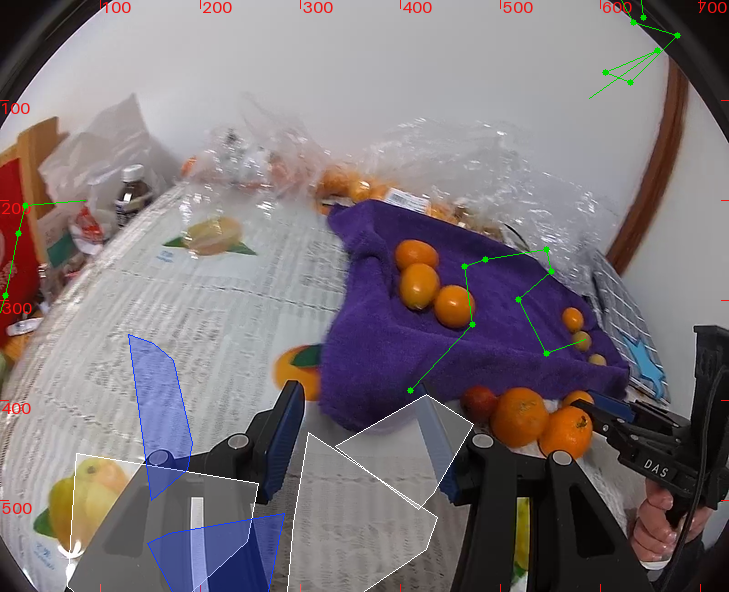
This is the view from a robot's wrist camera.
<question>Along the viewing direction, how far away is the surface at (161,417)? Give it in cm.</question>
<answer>11.0 centimeters</answer>
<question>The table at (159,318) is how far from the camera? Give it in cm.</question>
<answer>15.1 centimeters</answer>
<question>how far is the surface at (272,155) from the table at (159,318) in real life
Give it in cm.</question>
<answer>22.4 centimeters</answer>
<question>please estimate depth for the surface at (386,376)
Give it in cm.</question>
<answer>14.7 centimeters</answer>
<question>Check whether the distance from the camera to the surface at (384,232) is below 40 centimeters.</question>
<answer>yes</answer>
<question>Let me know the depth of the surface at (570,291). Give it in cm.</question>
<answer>32.8 centimeters</answer>
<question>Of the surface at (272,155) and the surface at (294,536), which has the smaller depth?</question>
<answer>the surface at (294,536)</answer>
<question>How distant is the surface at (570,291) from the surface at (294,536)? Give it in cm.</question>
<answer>43.4 centimeters</answer>
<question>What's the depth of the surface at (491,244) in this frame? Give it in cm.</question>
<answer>33.8 centimeters</answer>
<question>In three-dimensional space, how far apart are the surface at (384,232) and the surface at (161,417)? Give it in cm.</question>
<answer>26.7 centimeters</answer>
